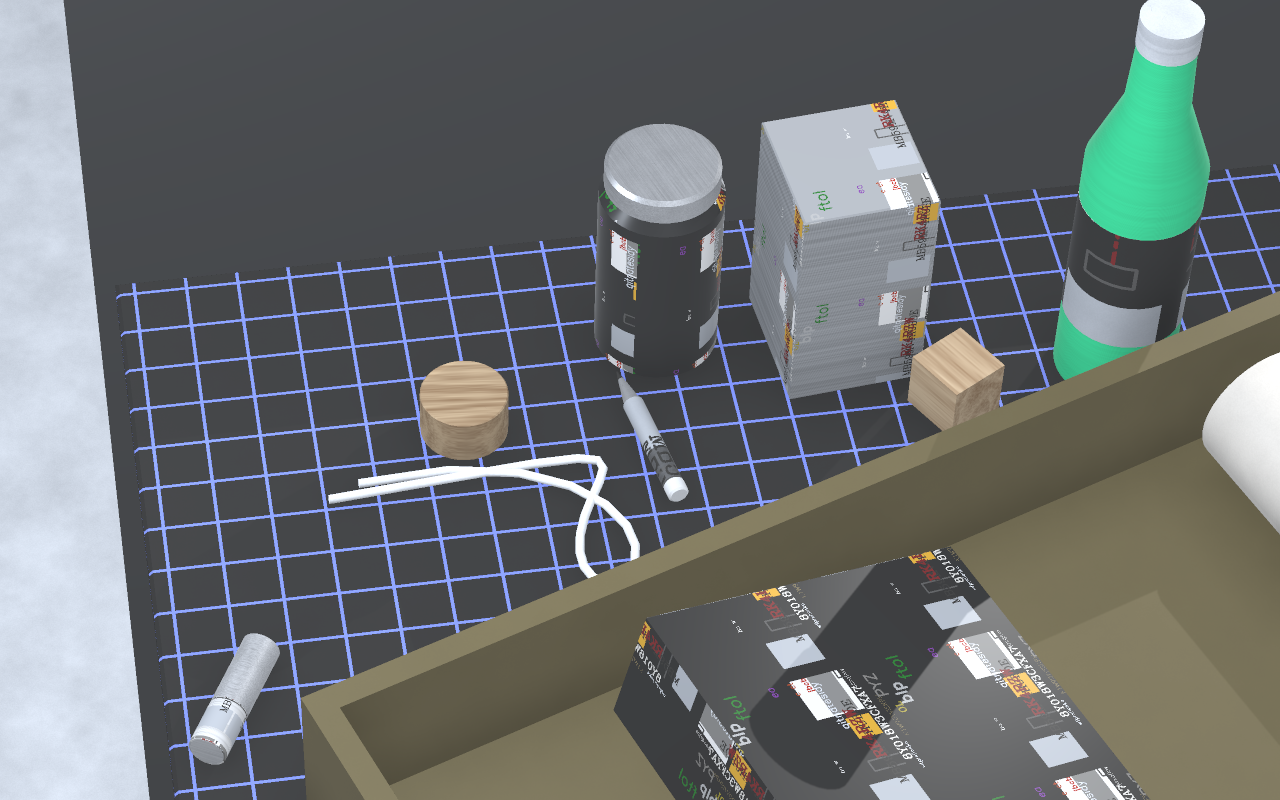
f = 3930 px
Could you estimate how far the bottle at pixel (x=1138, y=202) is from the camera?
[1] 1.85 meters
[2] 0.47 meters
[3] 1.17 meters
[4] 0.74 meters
1
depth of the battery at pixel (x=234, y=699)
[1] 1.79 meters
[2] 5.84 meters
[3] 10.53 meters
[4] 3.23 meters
1
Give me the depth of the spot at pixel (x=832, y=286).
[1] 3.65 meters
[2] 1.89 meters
2
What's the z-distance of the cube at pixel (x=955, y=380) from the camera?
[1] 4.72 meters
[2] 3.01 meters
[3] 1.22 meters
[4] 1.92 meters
4
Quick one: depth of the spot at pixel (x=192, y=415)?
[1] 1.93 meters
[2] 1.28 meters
1
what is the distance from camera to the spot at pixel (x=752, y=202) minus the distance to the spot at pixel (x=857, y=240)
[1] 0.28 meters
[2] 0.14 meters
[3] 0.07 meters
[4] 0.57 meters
1
